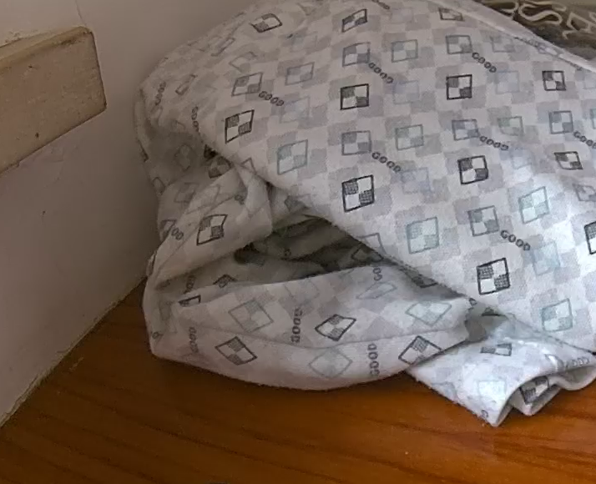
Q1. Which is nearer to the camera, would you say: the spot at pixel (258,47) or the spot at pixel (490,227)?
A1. the spot at pixel (490,227)

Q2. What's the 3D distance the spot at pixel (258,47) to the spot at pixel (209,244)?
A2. 7.0 cm

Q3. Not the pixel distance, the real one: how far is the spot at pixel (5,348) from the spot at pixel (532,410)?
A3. 17.9 cm

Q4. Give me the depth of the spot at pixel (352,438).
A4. 16.5 cm

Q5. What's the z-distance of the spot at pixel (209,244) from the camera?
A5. 17.5 cm

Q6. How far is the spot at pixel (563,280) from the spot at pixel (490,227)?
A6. 2.5 cm

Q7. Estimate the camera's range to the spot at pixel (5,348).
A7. 20.9 cm

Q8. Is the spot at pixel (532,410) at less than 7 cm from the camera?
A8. no

